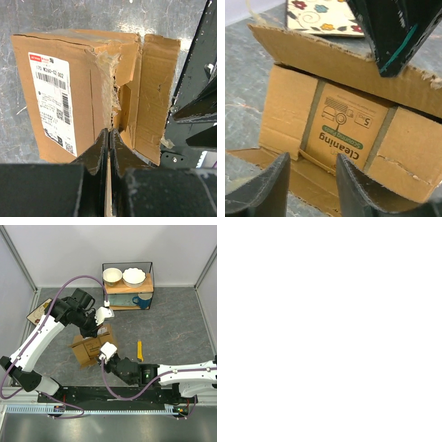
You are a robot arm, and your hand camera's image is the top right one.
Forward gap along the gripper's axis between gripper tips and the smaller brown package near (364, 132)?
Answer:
6.3cm
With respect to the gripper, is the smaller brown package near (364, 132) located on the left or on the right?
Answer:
Right
